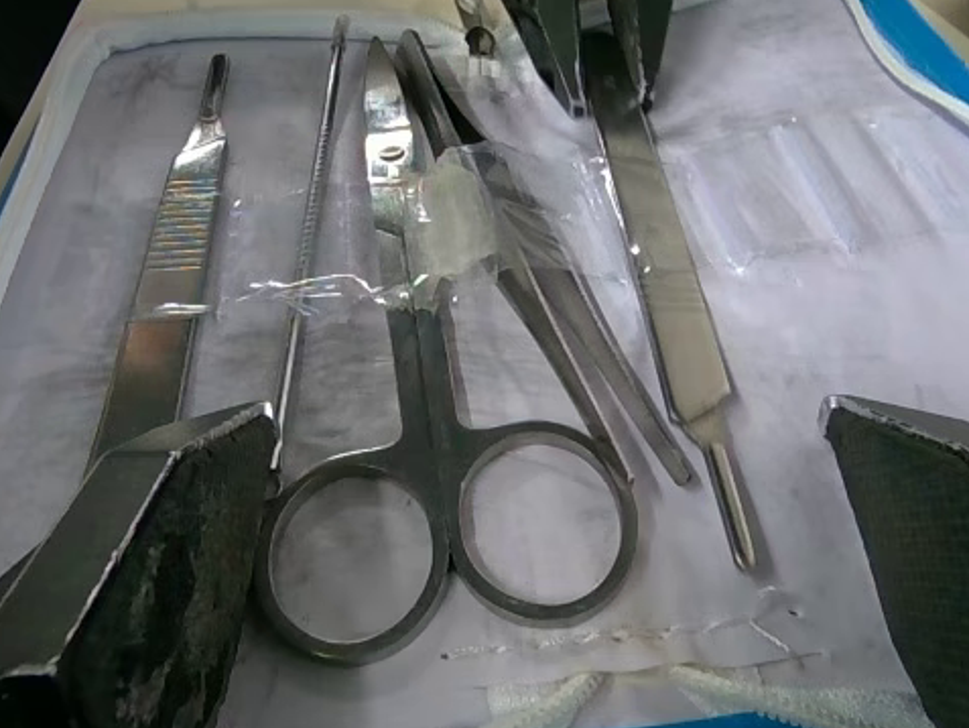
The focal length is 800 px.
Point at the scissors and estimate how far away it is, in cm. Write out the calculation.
Pixel: (439, 454)
Opposite edges: (279, 495), (606, 431)
Size in the image = √((606 - 279)² + (495 - 431)²) = 333 px
Actual size ≈ 4.3 cm
Distance from the camera = focal length × actual size / size in the image = 800 × 4.3 / 333 = 10.3 cm
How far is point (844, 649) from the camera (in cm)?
8.5
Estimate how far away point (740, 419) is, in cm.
10.6
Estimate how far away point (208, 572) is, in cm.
7.5
